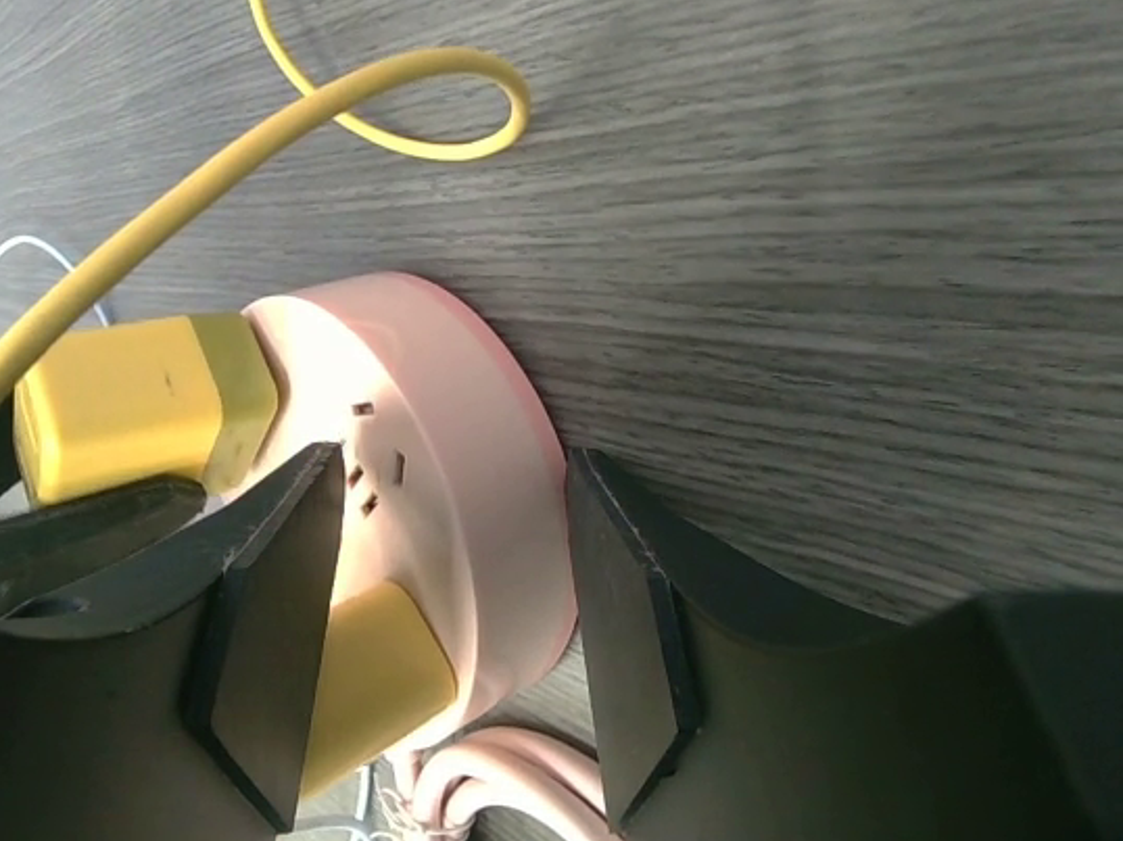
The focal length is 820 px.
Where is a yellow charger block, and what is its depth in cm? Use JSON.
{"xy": [163, 395], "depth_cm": 15.5}
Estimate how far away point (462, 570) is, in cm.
13.9
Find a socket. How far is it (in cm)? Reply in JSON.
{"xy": [387, 368], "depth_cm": 14.5}
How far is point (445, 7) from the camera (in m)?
0.152
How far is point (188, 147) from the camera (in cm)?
24.7
